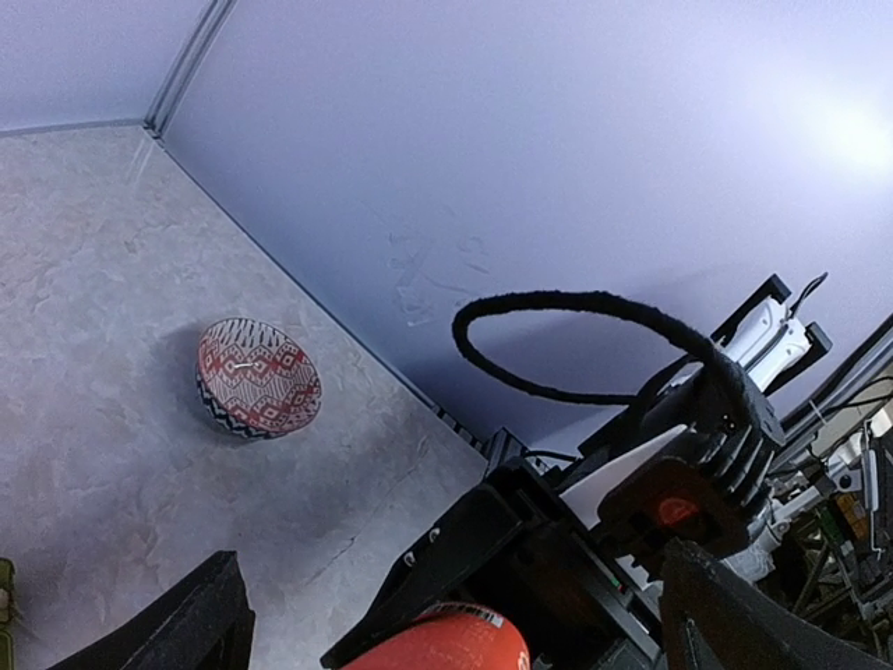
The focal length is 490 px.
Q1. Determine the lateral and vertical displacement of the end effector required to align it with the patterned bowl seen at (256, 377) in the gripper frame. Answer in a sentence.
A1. The alignment correction needed for the patterned bowl seen at (256, 377) in the end effector's frame is 7.0 in to the left and 5.5 in down.

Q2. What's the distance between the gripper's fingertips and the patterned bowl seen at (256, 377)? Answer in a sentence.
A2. The distance from the fingertips to the patterned bowl seen at (256, 377) is 15.2 in.

